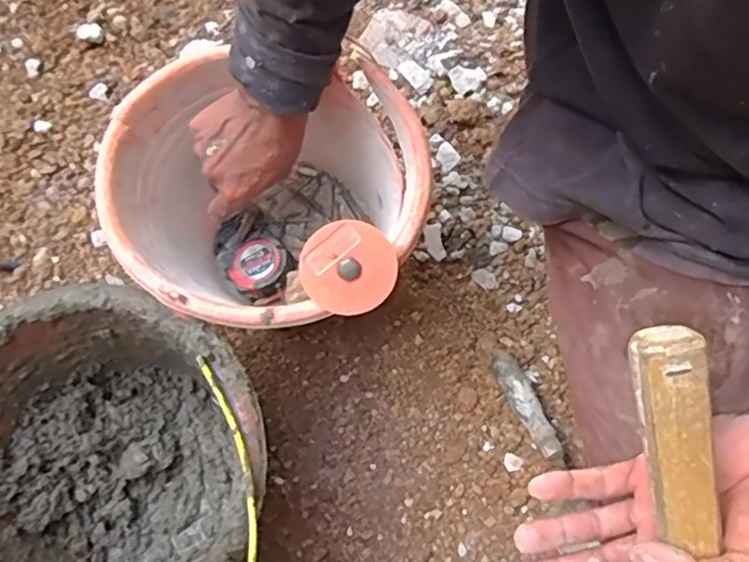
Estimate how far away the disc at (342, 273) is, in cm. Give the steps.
Edges: (298, 267), (398, 267)
Actual span ≈ 8.4 cm
Apparent span = 398 − 298 = 100 px
Focal length ≈ 610 px
Distance from the camera = focal length × actual span ÷ apparent span = 610 × 8.4 ÷ 100 = 51.2 cm
